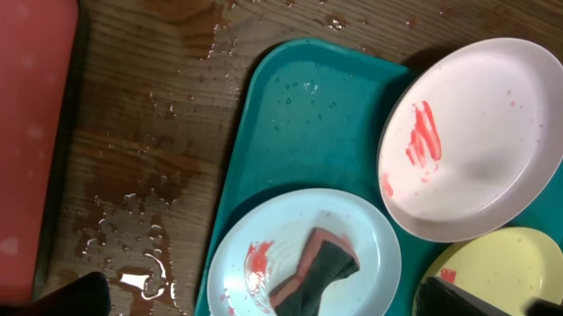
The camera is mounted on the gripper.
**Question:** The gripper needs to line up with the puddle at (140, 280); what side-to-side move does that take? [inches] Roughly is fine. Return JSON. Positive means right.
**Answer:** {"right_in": -4}

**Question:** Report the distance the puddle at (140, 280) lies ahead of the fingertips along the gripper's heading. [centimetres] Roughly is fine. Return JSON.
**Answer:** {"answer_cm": 15}

